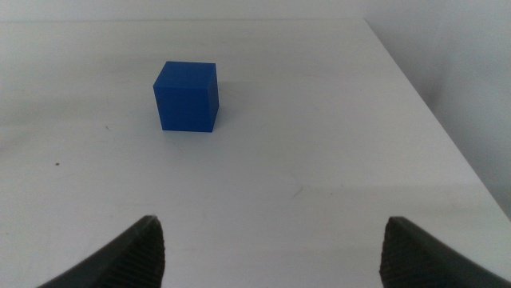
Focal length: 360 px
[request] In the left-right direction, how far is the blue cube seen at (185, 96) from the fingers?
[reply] 7.2 centimetres to the left
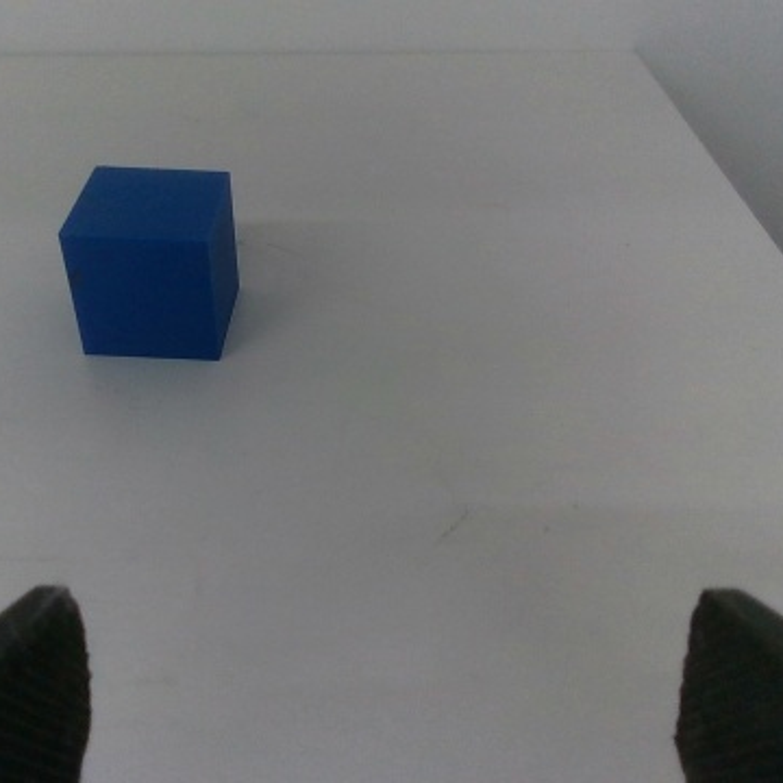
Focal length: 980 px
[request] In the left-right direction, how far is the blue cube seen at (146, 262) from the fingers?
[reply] 7.2 centimetres to the left
